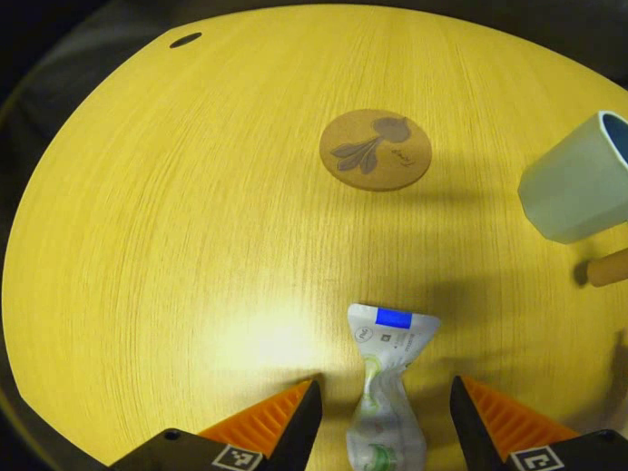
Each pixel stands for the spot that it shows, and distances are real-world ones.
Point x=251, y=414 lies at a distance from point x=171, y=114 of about 0.290 m.
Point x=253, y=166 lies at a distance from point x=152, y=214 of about 0.092 m.
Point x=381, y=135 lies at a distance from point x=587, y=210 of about 0.164 m.
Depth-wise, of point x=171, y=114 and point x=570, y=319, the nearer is point x=570, y=319.
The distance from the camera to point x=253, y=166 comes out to 0.213 m.
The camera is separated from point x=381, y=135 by 0.214 m.
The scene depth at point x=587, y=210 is 0.122 m.
